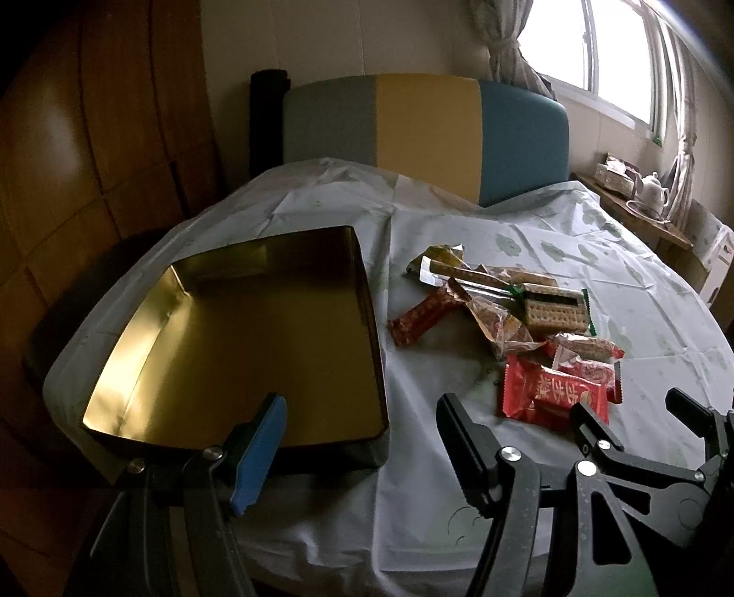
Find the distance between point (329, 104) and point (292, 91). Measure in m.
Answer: ~0.169 metres
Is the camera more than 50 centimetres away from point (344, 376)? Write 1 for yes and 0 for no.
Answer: 0
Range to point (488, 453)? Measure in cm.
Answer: About 7.3 centimetres.
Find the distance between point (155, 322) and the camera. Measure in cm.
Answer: Maybe 26.9 centimetres.
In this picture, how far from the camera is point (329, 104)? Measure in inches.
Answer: Depth: 30.8 inches.
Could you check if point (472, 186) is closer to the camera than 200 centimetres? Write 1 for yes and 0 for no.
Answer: 1
